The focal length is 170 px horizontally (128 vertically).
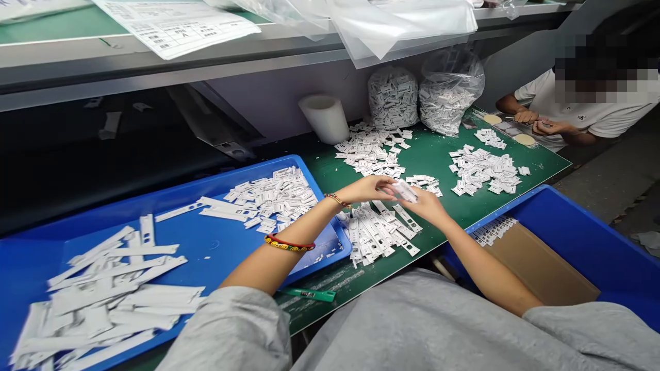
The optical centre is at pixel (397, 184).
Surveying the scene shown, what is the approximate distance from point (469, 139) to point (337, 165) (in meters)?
0.509

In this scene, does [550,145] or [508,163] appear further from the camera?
[550,145]

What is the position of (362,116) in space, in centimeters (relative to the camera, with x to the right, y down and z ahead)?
(-14.0, -35.9, 66.9)

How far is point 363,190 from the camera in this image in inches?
11.62

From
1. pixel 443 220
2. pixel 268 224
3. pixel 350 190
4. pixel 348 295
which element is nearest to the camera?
pixel 350 190

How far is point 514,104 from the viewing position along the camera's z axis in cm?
83.5

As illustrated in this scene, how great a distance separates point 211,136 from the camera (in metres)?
0.379

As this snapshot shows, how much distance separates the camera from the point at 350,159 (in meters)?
0.544

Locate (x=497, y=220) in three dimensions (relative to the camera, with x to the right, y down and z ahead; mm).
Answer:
(445, 214, 742)

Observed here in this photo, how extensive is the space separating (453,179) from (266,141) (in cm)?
65.1

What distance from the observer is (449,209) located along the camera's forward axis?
18.93 inches

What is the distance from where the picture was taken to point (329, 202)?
0.266 m

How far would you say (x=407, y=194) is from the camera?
35.0 centimetres

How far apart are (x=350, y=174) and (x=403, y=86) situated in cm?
36.5

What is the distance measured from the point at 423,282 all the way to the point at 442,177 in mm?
370

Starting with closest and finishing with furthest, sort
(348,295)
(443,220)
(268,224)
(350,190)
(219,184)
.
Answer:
(350,190) < (443,220) < (348,295) < (268,224) < (219,184)

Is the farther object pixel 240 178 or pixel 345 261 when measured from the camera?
pixel 240 178

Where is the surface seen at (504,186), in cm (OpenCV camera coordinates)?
(34.0, 0.8, 53.4)

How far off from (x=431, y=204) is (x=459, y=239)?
9.5cm

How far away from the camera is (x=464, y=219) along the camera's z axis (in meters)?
0.468

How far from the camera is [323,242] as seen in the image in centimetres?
40.5

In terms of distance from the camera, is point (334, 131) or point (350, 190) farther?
point (334, 131)

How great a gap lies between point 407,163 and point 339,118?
27.7cm
